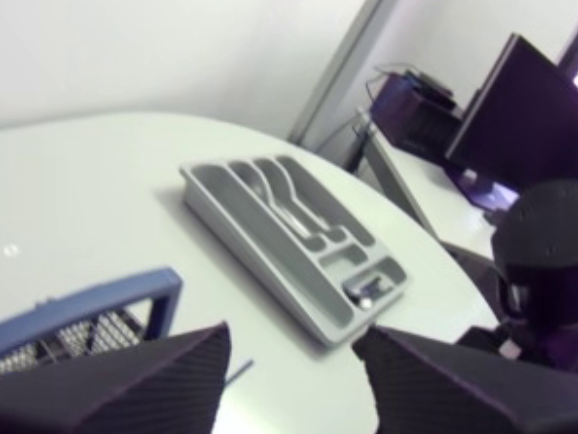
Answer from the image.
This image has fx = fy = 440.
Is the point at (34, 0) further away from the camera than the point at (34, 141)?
No.

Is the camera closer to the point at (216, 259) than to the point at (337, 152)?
Yes.

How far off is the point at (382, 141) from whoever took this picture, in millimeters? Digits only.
1466

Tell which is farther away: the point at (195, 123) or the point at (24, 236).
point at (195, 123)

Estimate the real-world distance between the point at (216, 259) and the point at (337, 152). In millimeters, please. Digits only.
1181

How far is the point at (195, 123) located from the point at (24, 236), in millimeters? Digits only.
525

